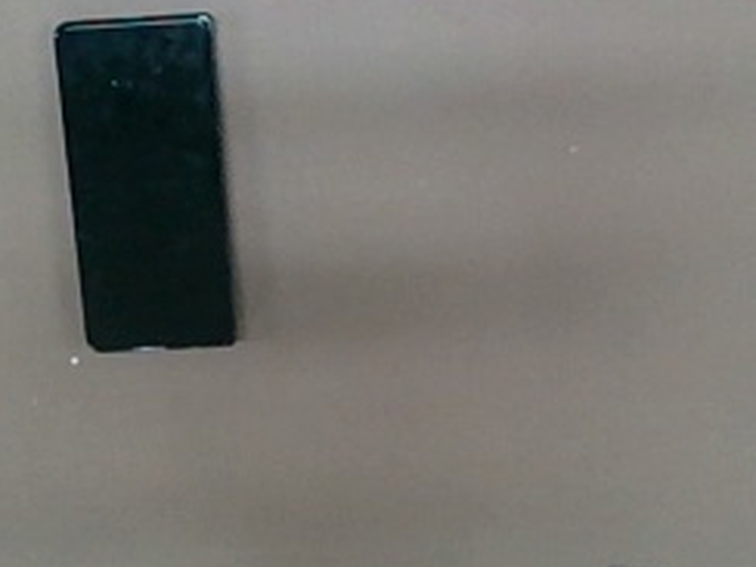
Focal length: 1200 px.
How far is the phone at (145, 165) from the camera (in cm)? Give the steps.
Real size ≈ 15.6 cm
Edge pixels: (133, 20), (160, 347)
Size in pixels = √((160 − 133)² + (347 − 20)²) = 328 px
Depth = focal length × real size / size in pixels = 1200 × 15.6 / 328 = 57.1 cm
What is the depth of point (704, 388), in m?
0.592
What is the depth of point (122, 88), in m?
0.547
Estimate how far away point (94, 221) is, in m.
0.560
